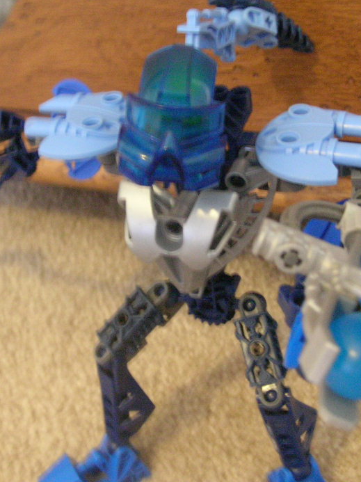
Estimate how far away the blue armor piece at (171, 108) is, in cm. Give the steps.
Endpoints: (179, 44), (179, 189)
Actual span ≈ 4.3 cm
Span in the image = 189 - 44 = 145 px
Focal length ≈ 740 px
Depth = focal length × actual span / span in the image = 740 × 4.3 / 145 = 21.9 cm
